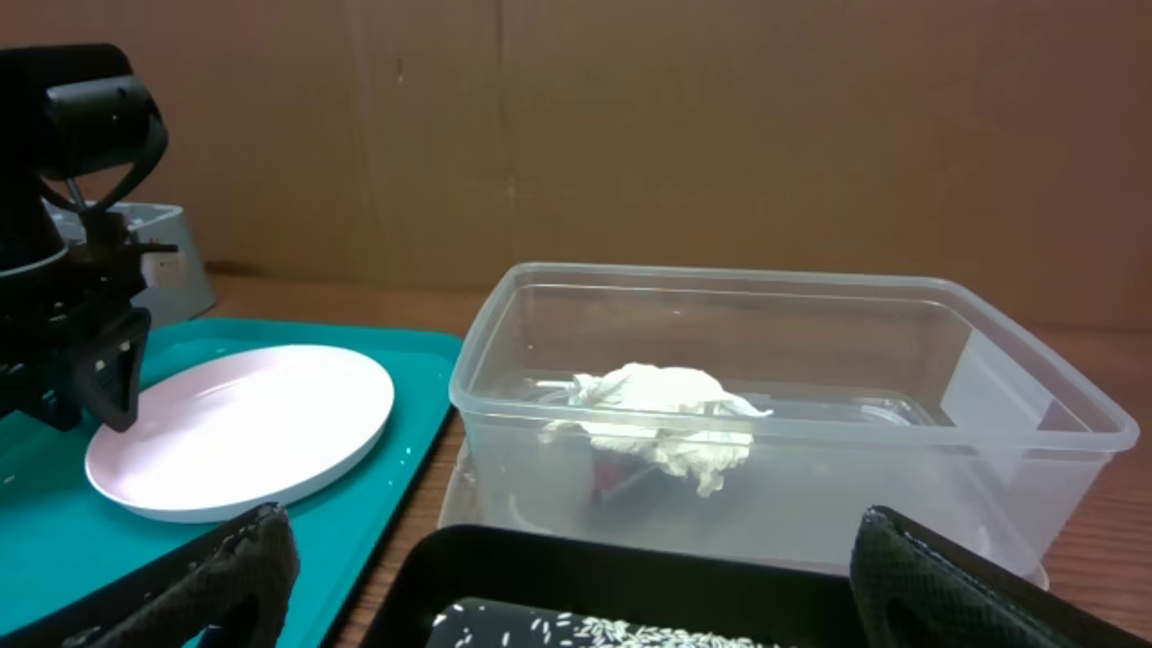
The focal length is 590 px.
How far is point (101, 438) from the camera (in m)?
0.373
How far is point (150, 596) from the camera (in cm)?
6.4
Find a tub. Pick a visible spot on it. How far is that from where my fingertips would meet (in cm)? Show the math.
Where the fingertips would meet: pixel (569, 536), depth ≈ 9.5 cm
Tub: pixel (522, 360), depth ≈ 43.0 cm
Forward = object depth − fingertip depth = 43.0 − 9.5 = 33.5 cm
Right of the fingertips ≈ -3.5 cm
Down from the fingertips ≈ -0.6 cm
Distance = √(forward² + right² + down²) = √(33.5² + (-3.5)² + (-0.6)²) = 33.7 cm
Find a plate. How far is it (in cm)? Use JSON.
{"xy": [252, 423], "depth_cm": 41.0}
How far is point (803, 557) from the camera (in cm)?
29.3
